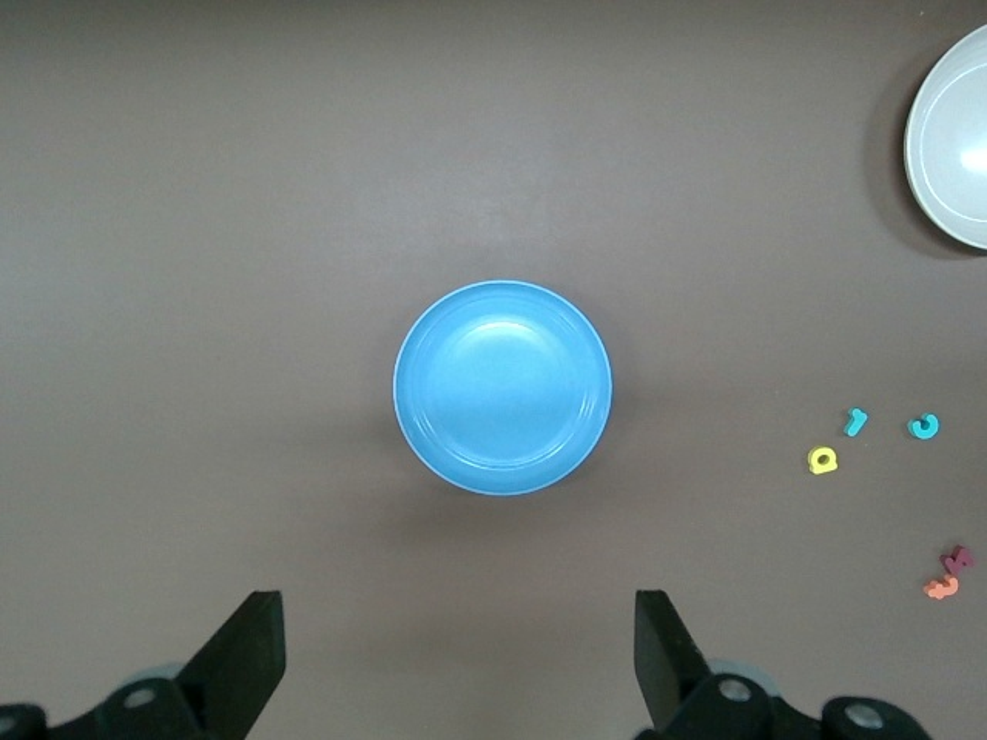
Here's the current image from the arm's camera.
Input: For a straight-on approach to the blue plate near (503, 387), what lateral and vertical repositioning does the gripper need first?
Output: right by 1.4 centimetres and up by 1.7 centimetres
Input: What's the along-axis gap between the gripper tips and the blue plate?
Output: 40.1 centimetres
